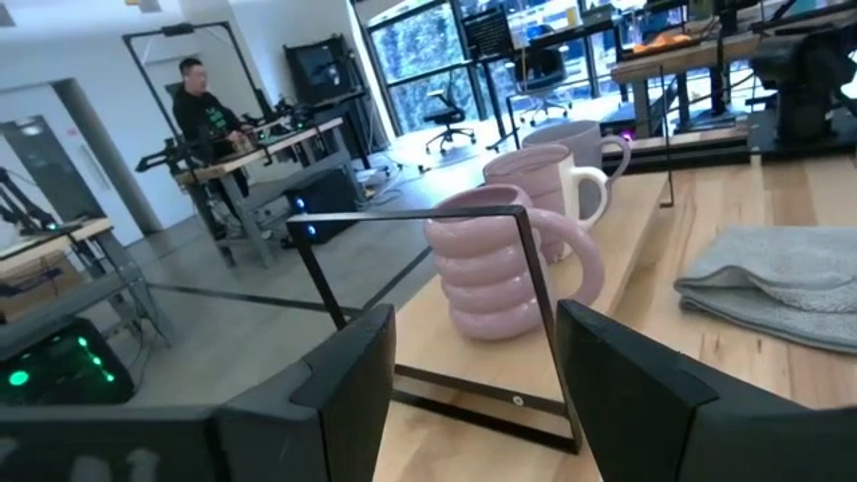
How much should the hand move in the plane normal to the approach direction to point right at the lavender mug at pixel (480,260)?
23 millimetres right; 62 millimetres down
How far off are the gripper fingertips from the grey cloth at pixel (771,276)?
356 millimetres
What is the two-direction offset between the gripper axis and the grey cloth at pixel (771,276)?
264 millimetres right; 87 millimetres down
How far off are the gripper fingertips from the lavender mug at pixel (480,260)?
205 millimetres
